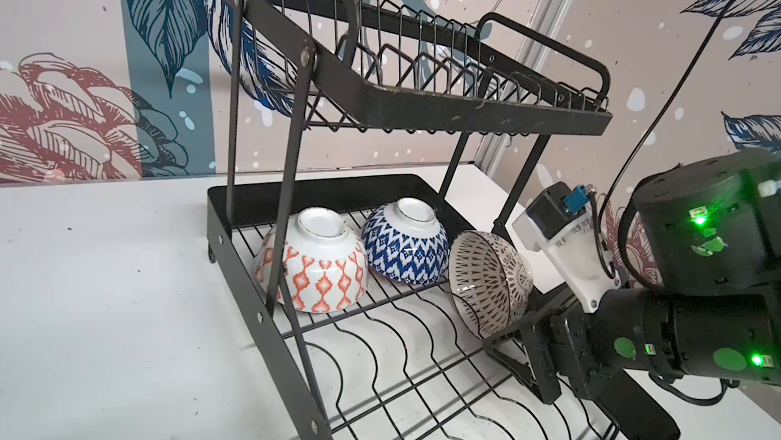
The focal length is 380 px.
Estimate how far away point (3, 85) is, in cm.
37.7
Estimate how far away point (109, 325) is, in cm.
31.5
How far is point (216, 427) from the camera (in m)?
0.284
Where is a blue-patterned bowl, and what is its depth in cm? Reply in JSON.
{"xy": [406, 246], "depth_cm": 41.3}
